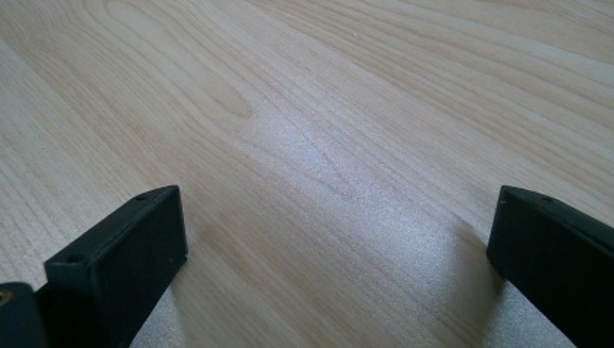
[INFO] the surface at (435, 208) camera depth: 10.2 cm
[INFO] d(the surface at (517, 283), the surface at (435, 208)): 3.3 cm
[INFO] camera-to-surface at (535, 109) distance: 11.9 cm
